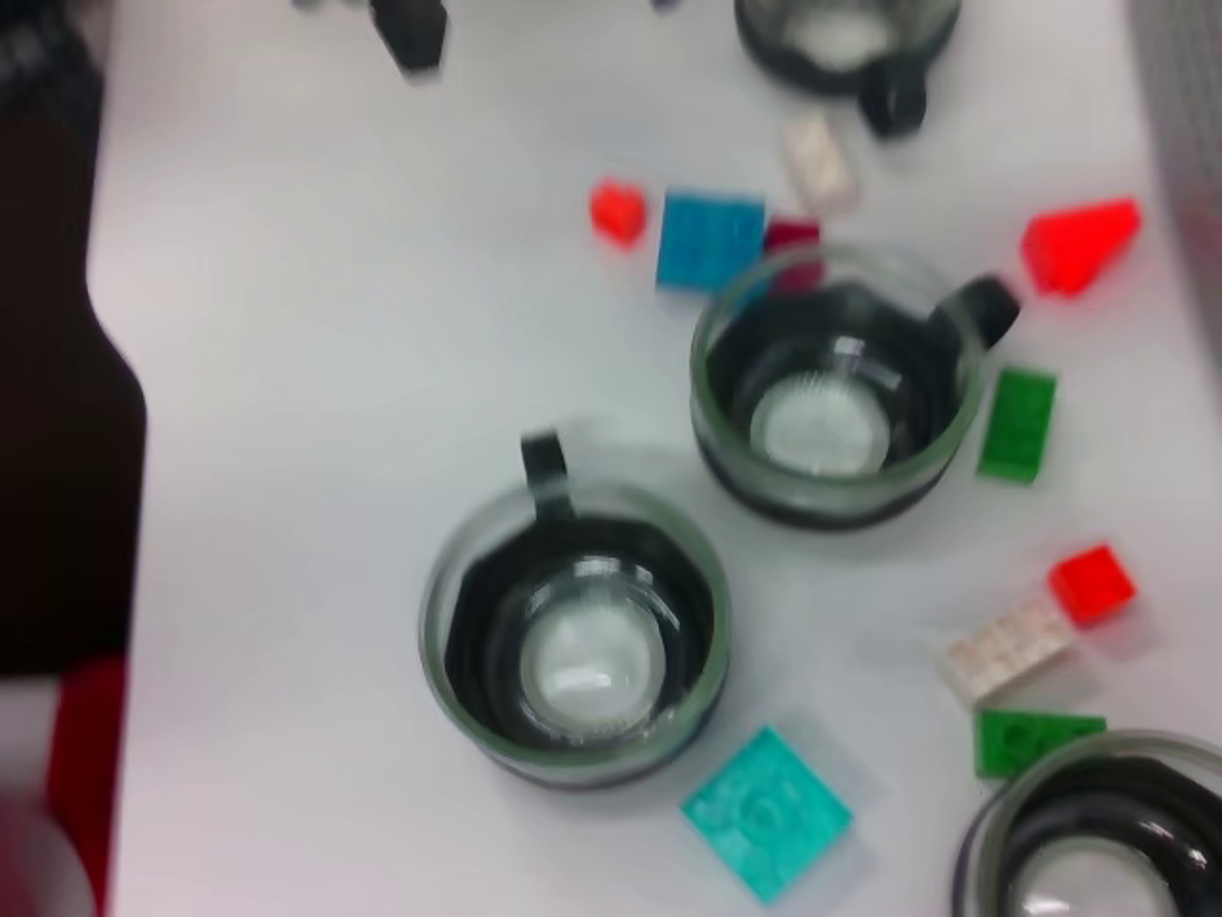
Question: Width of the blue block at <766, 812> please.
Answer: Somewhere near 33 millimeters.

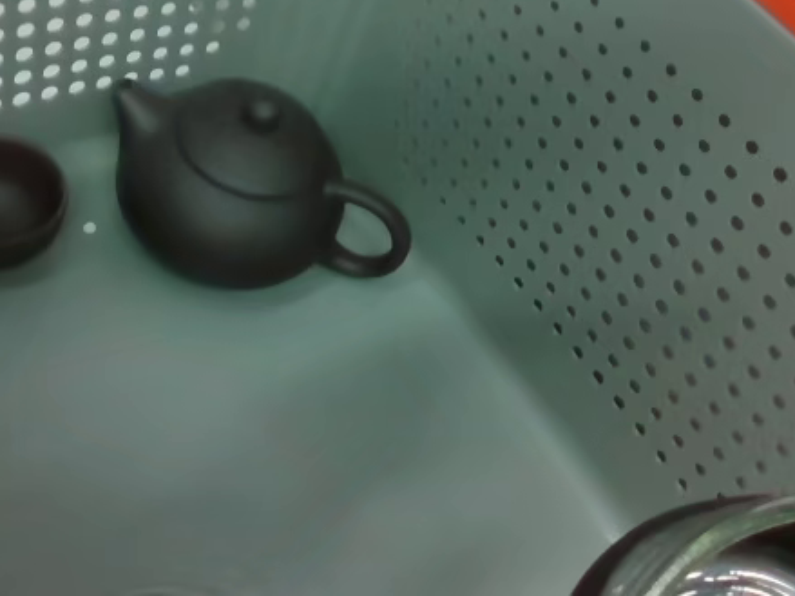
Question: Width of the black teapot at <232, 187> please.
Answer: Somewhere near 83 millimeters.

